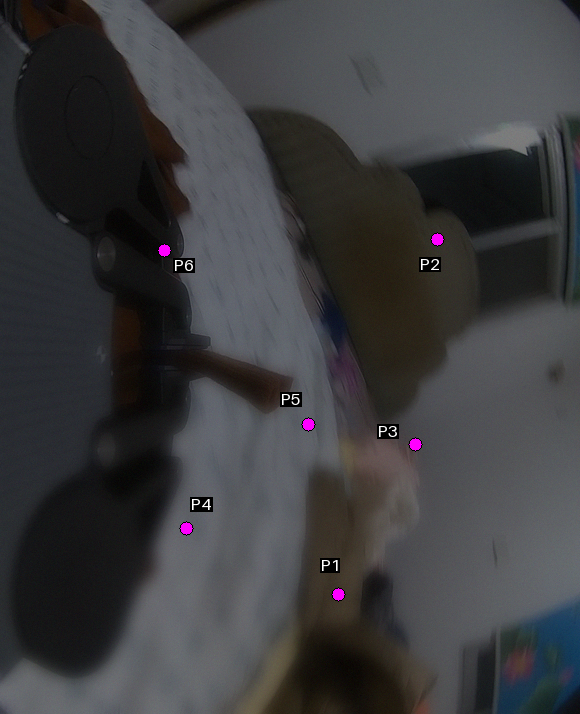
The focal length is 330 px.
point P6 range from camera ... 83 mm
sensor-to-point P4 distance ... 253 mm
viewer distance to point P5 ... 593 mm
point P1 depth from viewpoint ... 407 mm
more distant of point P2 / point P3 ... point P3
